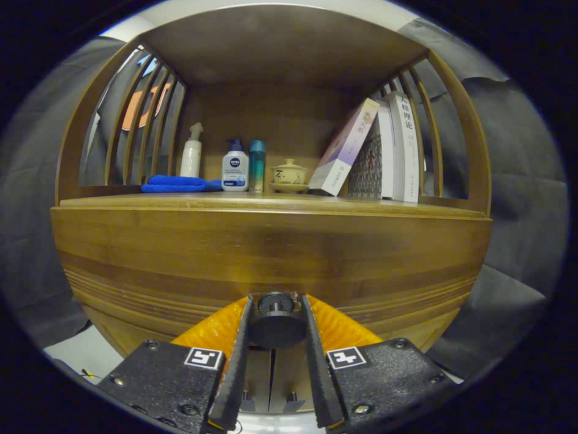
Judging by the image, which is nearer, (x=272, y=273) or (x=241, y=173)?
(x=272, y=273)

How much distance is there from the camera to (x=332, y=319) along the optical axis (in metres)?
0.10

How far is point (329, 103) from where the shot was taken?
45.4 cm

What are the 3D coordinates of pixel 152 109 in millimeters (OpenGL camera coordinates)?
(-269, 252, -260)

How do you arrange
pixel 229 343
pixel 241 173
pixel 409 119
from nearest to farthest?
pixel 229 343
pixel 409 119
pixel 241 173

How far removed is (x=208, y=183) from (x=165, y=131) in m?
0.23

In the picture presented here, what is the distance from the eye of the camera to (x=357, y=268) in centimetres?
13.6

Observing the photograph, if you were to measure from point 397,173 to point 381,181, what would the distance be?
3.8 cm

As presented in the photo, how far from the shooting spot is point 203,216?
120 millimetres

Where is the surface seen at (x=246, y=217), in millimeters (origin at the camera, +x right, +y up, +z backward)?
(-27, -1, -123)

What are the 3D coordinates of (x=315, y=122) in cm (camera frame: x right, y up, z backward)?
(7.1, 28.4, -45.8)

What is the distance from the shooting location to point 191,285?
0.417 ft

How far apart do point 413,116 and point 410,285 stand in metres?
0.36

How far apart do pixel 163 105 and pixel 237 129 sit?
20.5cm

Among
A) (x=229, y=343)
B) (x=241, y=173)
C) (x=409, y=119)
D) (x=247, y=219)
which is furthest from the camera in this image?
(x=241, y=173)

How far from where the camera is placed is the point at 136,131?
0.775 ft

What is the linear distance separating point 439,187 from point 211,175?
487 millimetres

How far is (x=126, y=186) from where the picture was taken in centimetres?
24.9

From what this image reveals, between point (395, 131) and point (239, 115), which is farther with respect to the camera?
point (239, 115)

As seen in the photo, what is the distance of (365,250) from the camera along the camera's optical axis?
134 millimetres

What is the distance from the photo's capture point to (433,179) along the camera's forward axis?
26.5 centimetres

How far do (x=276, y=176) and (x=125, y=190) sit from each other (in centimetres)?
30.1
